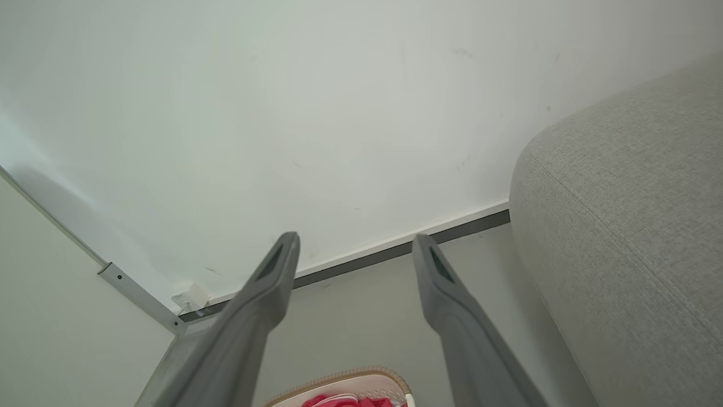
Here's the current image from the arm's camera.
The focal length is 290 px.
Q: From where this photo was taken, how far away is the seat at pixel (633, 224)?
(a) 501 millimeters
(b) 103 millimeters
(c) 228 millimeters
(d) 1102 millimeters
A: (c)
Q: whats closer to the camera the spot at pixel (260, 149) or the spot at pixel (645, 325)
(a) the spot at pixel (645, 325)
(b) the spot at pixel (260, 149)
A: (a)
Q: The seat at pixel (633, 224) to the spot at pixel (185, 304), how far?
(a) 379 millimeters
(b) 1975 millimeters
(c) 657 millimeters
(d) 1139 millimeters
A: (d)
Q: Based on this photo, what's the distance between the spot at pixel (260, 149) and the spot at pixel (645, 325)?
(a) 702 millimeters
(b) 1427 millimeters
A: (a)
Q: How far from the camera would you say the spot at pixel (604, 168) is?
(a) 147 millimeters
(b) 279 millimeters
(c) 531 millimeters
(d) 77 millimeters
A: (b)
